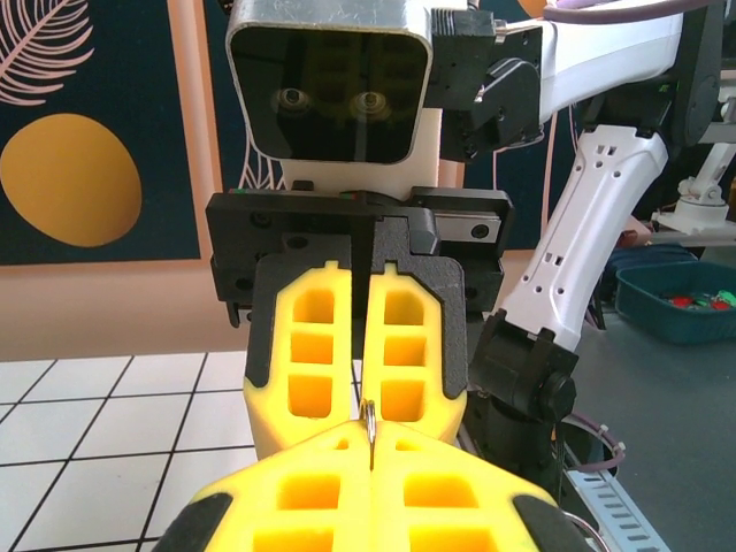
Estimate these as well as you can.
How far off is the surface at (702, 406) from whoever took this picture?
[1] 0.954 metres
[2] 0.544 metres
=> 2
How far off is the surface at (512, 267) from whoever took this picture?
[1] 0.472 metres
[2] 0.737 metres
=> 2
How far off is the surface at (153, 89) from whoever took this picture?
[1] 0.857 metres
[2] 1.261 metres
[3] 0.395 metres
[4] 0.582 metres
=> 4
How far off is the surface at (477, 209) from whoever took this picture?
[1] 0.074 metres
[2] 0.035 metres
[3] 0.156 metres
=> 3
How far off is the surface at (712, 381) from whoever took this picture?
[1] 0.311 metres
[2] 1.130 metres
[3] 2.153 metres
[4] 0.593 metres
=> 4
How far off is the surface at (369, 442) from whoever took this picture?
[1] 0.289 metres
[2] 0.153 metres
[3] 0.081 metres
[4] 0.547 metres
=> 3
